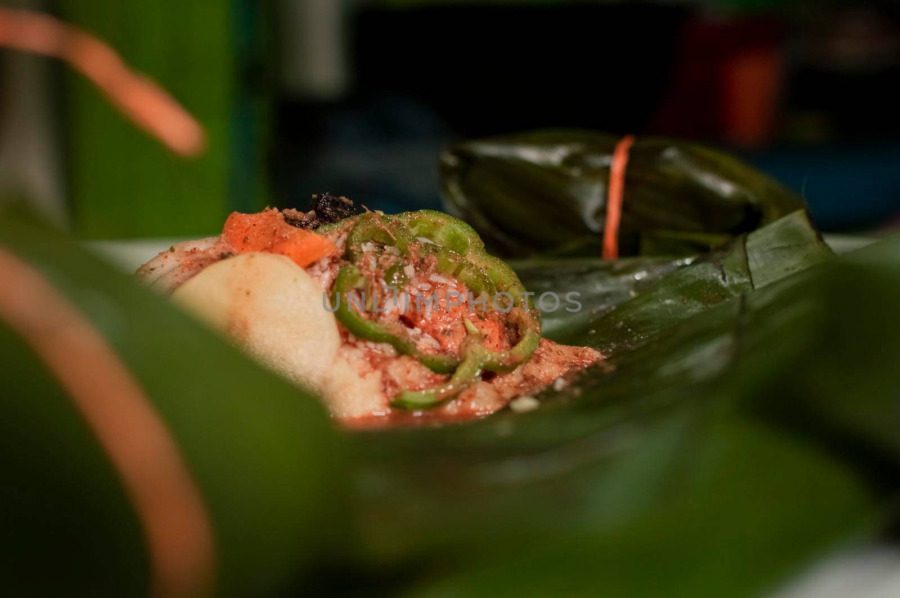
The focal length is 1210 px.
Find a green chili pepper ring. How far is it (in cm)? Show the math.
Position in the image: (454, 263)
Edges: (359, 215), (511, 370)
Apparent span = √((511 − 359)² + (370 − 215)²) = 217 px
True span ≈ 6.0 cm
Depth = focal length × true span ÷ apparent span = 1210 × 6.0 ÷ 217 = 33.5 cm
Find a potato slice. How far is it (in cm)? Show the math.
Position in the image: (268, 314)
Edges: (202, 271), (334, 357)
Apparent span = √((334 − 202)² + (357 − 271)²) = 158 px
True span ≈ 4.1 cm
Depth = focal length × true span ÷ apparent span = 1210 × 4.1 ÷ 158 = 31.4 cm
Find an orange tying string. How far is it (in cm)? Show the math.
Position in the image: (616, 197)
Edges: (607, 259), (625, 135)
Apparent span = √((625 − 607)² + (259 − 135)²) = 125 px
True span ≈ 5.2 cm
Depth = focal length × true span ÷ apparent span = 1210 × 5.2 ÷ 125 = 50.3 cm
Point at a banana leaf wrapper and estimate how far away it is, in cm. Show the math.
Position in the image: (576, 191)
Edges: (441, 186), (800, 202)
Apparent span = √((800 − 441)² + (202 − 186)²) = 359 px
True span ≈ 14.9 cm
Depth = focal length × true span ÷ apparent span = 1210 × 14.9 ÷ 359 = 50.2 cm
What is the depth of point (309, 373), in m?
0.316
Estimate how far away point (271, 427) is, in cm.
22.7
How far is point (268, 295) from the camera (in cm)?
31.0
